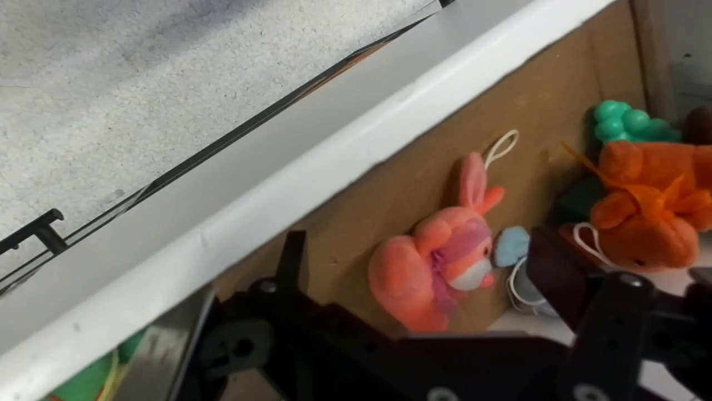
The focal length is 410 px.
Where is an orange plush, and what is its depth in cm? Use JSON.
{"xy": [431, 265], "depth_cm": 17.7}
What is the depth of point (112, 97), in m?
0.577
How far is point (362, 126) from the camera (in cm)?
10.1
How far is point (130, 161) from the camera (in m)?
0.600
